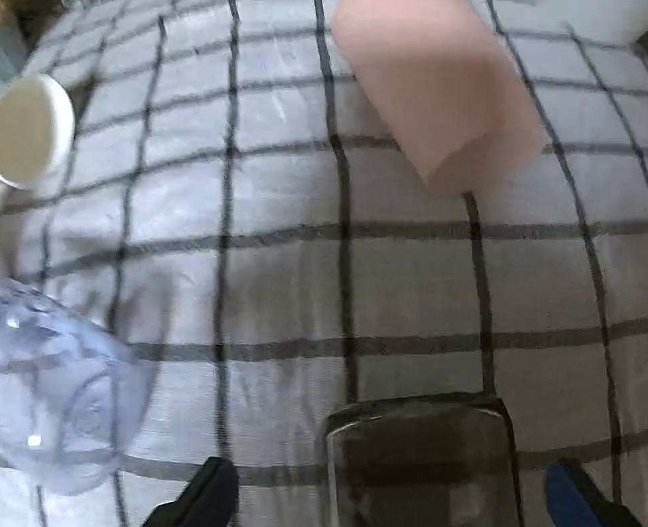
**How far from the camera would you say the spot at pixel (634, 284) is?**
16.6 centimetres

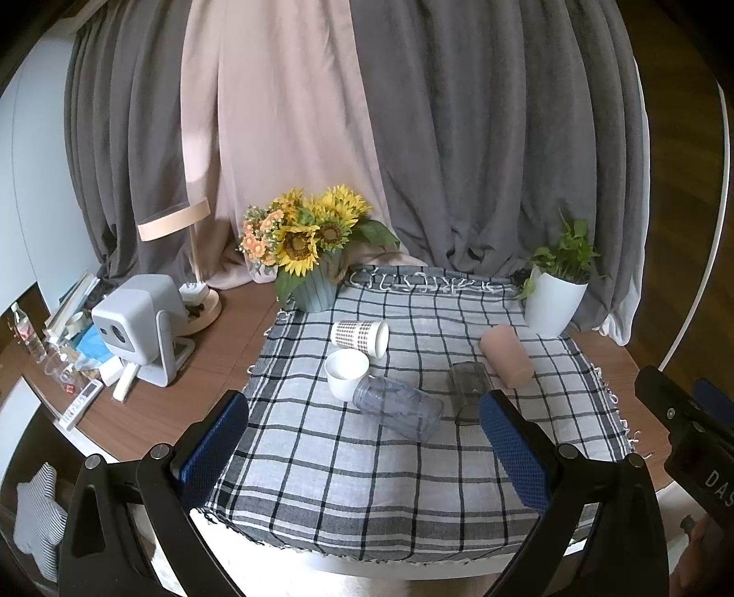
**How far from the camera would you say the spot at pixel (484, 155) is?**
53.8 centimetres

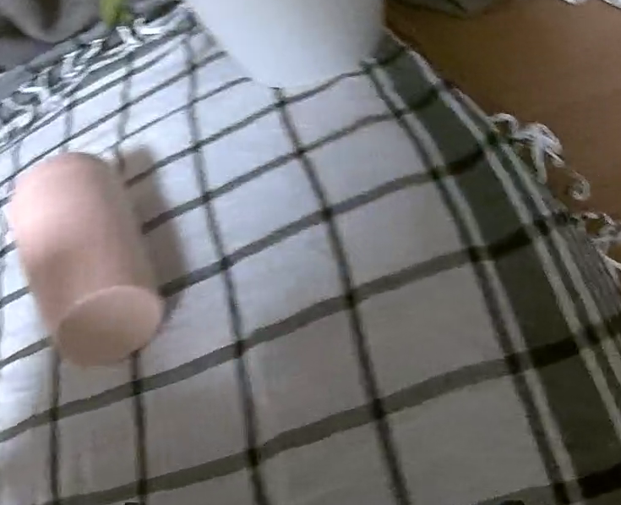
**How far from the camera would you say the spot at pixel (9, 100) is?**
45.8 centimetres

